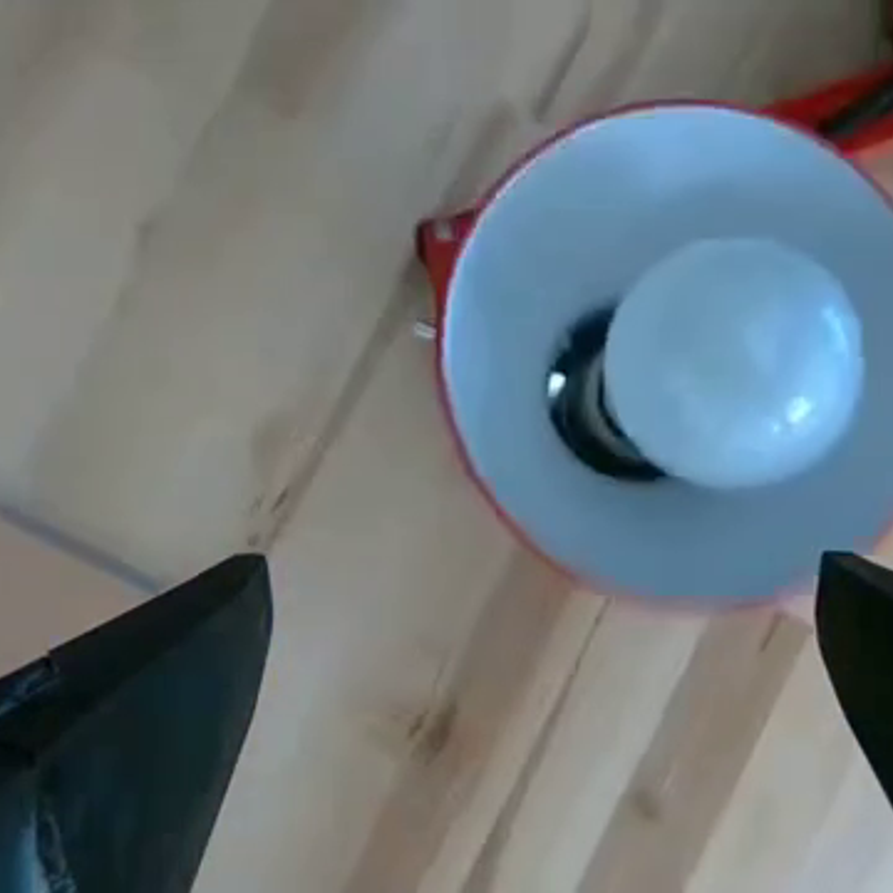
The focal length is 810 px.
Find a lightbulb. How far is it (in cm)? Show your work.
Position in the image: (735, 360)
Endpoints: (601, 364), (864, 364)
Apparent size = 864 - 601 = 263 px
True size ≈ 6.2 cm
Distance = focal length · true size / apparent size = 810 · 6.2 / 263 = 19.1 cm
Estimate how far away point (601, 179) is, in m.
0.191
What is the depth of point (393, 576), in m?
0.315
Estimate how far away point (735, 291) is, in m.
0.182
